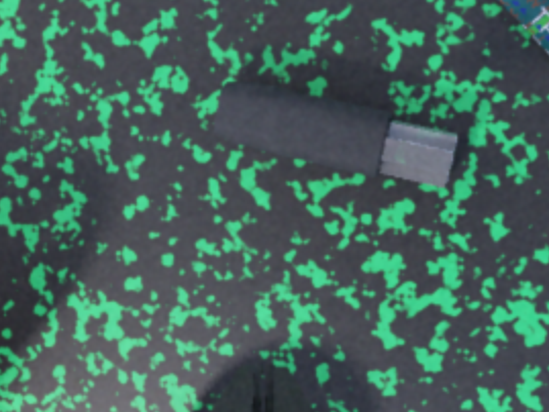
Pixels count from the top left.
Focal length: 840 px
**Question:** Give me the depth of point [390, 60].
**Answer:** 19.3 cm

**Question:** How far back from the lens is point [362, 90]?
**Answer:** 19.6 cm

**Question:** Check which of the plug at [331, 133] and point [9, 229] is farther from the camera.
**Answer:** Point [9, 229]

